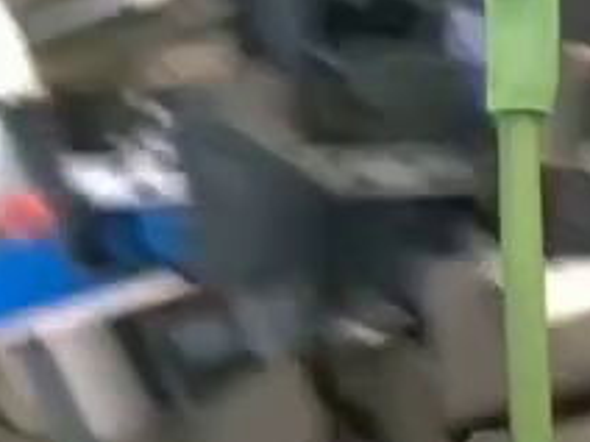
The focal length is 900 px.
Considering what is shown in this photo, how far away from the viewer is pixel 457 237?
258mm

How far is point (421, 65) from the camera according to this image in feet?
0.901

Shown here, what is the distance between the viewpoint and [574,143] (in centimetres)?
23.0

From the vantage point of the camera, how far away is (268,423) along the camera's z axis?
3.702 ft

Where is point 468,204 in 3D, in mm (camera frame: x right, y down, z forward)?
(50, -5, 254)

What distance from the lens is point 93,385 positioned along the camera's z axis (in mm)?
3391

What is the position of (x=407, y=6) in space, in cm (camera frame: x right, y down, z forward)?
(3.6, -6.6, 28.3)

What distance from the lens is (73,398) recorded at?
269.5cm

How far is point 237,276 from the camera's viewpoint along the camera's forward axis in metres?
0.253

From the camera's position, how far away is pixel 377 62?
0.276 m

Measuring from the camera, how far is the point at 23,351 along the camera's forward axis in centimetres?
263.0
